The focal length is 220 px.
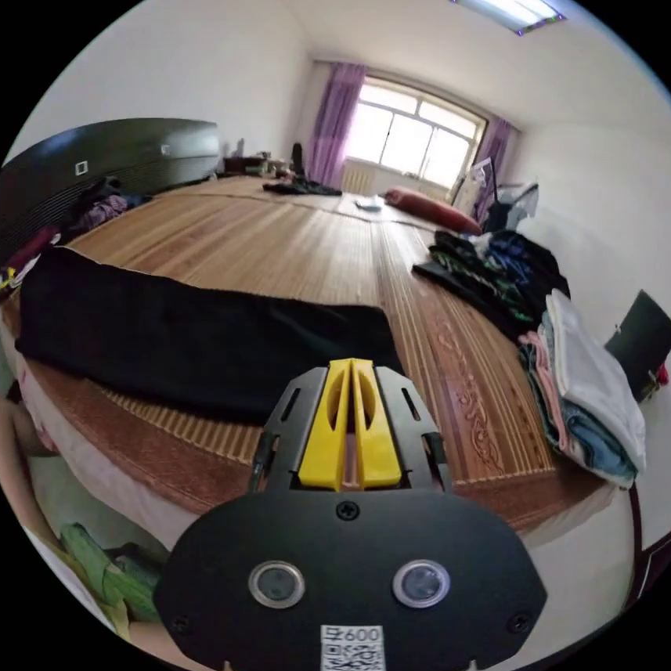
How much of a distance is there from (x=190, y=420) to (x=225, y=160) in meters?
3.20

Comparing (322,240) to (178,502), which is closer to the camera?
(178,502)

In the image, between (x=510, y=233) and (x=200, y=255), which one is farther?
(x=510, y=233)

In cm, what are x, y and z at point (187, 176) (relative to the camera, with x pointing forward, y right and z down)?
(158.5, -150.9, -157.9)

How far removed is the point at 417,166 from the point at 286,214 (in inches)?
198.97

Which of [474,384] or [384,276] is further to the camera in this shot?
[384,276]

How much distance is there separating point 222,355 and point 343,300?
294 mm

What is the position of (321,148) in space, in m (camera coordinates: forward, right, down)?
(3.683, -0.349, -3.936)

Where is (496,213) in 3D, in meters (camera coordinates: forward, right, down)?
(2.427, 2.338, -1.806)

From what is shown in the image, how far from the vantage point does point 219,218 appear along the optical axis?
0.80 m

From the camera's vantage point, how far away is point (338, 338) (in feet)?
1.29

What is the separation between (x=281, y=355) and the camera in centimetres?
34.7

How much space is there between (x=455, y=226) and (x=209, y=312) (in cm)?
184.7

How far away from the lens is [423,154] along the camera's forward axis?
386.5 centimetres

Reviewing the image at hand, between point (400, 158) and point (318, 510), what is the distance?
5910 millimetres

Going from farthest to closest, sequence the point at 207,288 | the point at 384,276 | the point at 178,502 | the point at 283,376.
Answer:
the point at 384,276, the point at 207,288, the point at 283,376, the point at 178,502

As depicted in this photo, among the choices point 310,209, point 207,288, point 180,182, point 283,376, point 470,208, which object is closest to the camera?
point 283,376

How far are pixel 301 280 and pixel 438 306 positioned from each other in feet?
1.17

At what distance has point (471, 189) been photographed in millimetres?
2939

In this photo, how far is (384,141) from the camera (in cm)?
378.1

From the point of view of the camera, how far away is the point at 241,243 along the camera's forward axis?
2.123 feet

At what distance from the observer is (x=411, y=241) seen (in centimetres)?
92.7

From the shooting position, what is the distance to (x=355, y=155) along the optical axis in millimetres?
4040
